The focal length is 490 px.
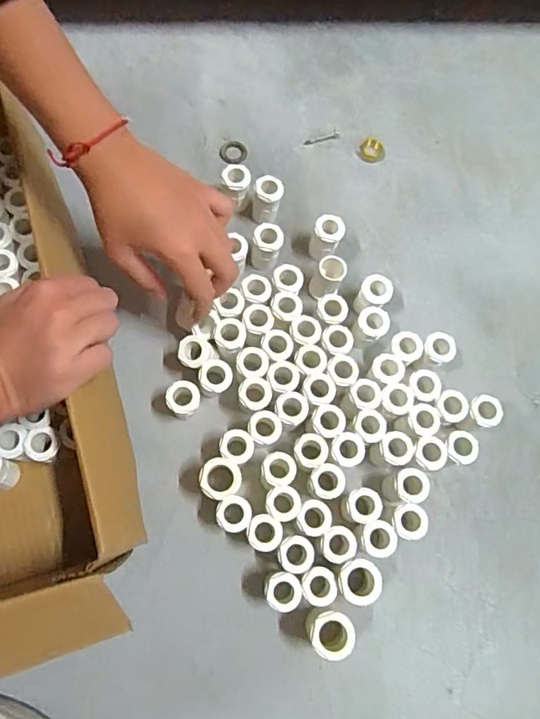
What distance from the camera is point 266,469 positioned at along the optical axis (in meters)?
0.367

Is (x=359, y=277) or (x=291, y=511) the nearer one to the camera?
(x=291, y=511)

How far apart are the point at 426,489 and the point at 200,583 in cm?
18.8

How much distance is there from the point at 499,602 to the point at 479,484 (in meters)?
0.092

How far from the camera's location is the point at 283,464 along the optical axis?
1.210 ft

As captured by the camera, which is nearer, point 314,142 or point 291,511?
point 291,511

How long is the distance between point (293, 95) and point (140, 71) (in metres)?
0.158

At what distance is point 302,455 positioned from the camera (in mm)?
370

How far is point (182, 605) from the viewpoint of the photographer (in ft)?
1.197

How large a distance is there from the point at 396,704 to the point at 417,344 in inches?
10.81

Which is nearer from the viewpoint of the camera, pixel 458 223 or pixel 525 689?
pixel 525 689

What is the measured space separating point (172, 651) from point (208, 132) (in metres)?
0.475

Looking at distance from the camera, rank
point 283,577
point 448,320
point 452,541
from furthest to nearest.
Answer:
point 448,320 → point 452,541 → point 283,577

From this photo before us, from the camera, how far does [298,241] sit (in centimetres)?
47.8

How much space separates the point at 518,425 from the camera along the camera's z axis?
42.4cm

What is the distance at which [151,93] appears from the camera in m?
0.506

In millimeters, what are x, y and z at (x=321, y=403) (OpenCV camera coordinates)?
(40, 36, 385)

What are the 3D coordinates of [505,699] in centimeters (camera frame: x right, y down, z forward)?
(17.5, 25.3, 35.5)

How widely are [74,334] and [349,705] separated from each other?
1.074ft

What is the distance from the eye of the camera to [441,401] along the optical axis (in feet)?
1.296

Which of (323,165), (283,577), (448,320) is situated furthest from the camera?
(323,165)

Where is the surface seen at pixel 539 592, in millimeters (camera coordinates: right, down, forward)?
(215, 187, 388)

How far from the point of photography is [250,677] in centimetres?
35.2
